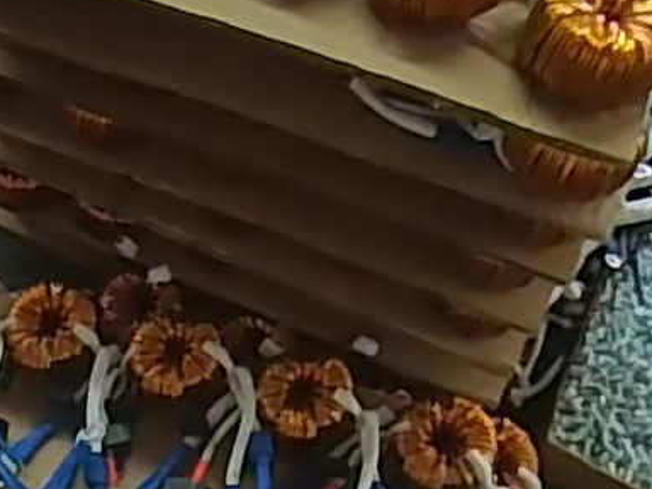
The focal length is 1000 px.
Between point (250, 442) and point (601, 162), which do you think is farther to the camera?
point (250, 442)

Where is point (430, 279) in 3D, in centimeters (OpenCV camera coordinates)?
(5.9, 2.0, 58.4)

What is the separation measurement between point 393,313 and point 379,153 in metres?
0.135

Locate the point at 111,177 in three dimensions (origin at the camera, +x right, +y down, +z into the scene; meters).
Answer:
(-0.135, -0.042, 0.622)

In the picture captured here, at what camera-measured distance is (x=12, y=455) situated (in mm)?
580

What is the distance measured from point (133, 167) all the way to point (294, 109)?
0.421ft

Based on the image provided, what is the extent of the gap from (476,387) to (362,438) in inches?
3.81

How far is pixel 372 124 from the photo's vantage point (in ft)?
1.728

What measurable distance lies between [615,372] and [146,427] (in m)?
0.312

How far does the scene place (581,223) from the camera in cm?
51.3

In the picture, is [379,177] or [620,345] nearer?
[379,177]

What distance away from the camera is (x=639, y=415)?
0.676m

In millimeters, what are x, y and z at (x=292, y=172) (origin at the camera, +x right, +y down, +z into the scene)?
(-19, -40, 557)

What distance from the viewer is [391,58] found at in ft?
1.577

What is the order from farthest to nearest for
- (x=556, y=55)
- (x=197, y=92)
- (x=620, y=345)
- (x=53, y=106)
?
(x=620, y=345) → (x=53, y=106) → (x=197, y=92) → (x=556, y=55)

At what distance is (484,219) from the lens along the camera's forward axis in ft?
1.804

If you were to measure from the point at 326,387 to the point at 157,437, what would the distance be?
0.108 metres

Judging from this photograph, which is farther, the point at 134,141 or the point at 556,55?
the point at 134,141

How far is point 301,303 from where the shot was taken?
2.118 ft

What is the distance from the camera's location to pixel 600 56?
45.0 cm

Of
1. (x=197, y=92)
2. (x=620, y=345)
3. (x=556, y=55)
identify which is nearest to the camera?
(x=556, y=55)

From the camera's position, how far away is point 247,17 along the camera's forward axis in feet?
1.595

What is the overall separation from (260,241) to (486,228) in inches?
5.75
